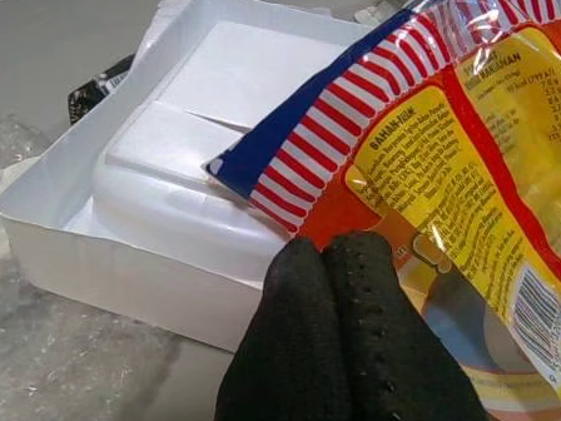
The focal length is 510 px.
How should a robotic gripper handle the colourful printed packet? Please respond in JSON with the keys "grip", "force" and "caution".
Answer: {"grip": "pinch a loose edge or fold of the film", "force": "light to moderate", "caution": "the thin film may crumple, slip or tear"}
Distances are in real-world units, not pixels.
How far do you reckon the spot at (556, 189) is from the spot at (273, 252)? Use a full sentence.
Answer: Measured in 3D, the distance from the spot at (556, 189) to the spot at (273, 252) is 79 mm.
How far does the camera sit from the snack packet at (502, 162)? Use a full sentence.
Answer: Relative to the camera, the snack packet at (502, 162) sits at a depth of 128 mm.
Straight-line distance, the snack packet at (502, 162) to the spot at (99, 227)? Use a full sentence.
Answer: As the crow flies, the snack packet at (502, 162) to the spot at (99, 227) is 103 mm.
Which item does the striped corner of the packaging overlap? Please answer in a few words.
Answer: The white box or tray.
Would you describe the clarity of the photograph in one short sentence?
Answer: The image is somewhat soft and grainy, although the larger shapes remain clear.
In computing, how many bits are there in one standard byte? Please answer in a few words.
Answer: Eight bits.
